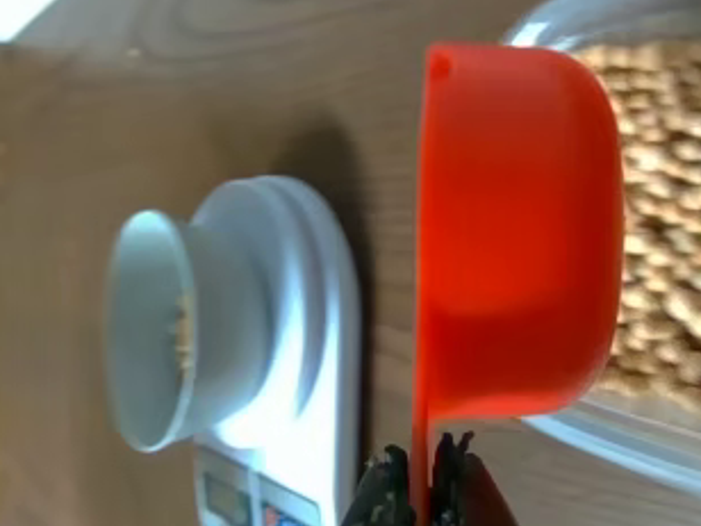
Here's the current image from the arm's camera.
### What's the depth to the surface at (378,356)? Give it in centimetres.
Maybe 35.8 centimetres.

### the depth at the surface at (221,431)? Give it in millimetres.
I'd estimate 406 millimetres.

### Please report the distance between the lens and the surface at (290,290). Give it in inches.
About 13.9 inches from the camera.

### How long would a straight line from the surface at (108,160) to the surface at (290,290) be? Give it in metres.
Approximately 0.396 metres.

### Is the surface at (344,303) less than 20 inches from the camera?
Yes.

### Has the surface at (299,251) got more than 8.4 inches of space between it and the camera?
Yes.

